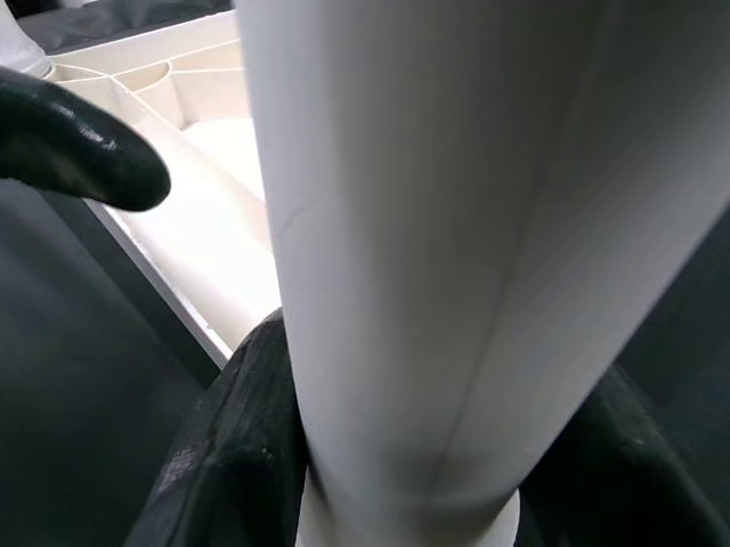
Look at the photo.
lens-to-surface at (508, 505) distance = 2.7 in.
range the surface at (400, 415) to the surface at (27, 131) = 4.1 in.
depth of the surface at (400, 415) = 2.1 in.
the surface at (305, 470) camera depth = 2.7 in.
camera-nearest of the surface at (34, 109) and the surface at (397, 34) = The surface at (397, 34).
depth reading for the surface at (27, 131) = 4.0 in.
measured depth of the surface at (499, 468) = 2.3 in.
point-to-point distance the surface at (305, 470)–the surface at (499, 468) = 1.1 in.
